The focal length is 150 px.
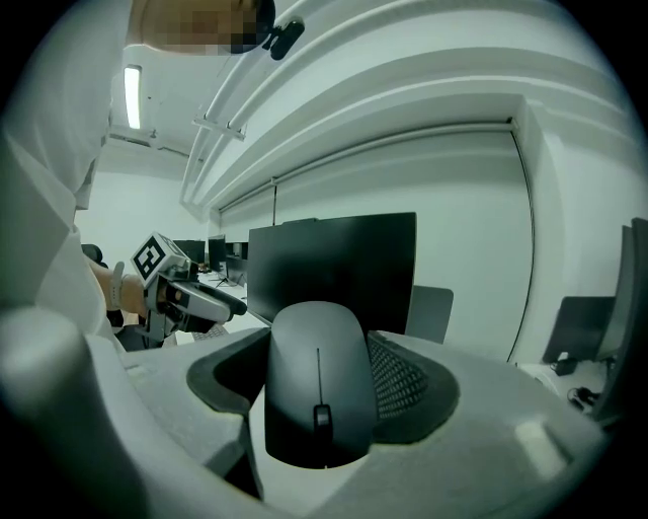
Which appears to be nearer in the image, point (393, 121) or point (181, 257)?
point (181, 257)

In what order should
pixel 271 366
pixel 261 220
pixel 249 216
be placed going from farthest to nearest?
pixel 249 216
pixel 261 220
pixel 271 366

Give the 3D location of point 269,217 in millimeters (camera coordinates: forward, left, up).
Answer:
(1432, 511, 390)

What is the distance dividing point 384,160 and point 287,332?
3.186 feet

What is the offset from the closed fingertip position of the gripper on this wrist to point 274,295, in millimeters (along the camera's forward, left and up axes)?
(332, 133, -61)

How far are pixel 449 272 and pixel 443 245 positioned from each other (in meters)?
0.124

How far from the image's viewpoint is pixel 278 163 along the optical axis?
108.6 centimetres

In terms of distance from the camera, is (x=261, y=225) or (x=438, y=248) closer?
(x=438, y=248)

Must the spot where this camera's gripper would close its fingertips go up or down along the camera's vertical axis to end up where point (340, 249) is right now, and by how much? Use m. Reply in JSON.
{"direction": "up", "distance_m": 0.068}

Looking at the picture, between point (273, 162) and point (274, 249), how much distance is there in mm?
990

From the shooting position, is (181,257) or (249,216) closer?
(181,257)

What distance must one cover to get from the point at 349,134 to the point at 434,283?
925 mm

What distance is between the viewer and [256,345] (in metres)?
0.072

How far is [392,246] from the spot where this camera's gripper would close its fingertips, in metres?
0.198

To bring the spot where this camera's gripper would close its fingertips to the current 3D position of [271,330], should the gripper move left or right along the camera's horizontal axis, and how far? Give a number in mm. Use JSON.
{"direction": "left", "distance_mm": 25}

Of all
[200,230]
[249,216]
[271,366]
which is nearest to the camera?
[271,366]

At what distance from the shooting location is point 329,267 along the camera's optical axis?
1.052ft

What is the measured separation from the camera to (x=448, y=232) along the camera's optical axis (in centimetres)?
58.3

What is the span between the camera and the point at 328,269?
0.322m

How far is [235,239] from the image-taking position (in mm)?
1986

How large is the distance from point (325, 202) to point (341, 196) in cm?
13.1

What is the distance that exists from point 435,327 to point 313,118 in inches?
50.92

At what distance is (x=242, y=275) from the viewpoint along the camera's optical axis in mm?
1219

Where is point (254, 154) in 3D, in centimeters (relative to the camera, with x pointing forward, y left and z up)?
(119.8, 62.4, 95.2)

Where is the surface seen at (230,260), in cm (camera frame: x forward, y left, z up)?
(136.7, 89.5, -2.8)

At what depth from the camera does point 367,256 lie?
0.889 feet

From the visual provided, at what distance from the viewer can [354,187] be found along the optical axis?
2.878 ft
